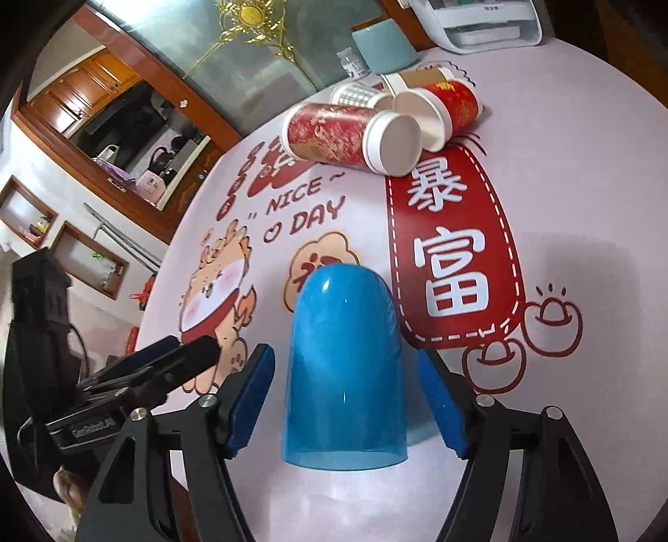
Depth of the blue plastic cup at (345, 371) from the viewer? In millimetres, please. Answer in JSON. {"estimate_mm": 104}
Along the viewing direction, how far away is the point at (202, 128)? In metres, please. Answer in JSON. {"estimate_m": 0.657}
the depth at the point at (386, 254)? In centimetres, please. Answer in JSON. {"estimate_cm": 20.4}
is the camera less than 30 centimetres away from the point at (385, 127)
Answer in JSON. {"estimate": true}
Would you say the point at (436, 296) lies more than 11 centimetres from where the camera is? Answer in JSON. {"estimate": true}
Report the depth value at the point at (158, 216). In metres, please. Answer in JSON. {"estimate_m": 1.115}
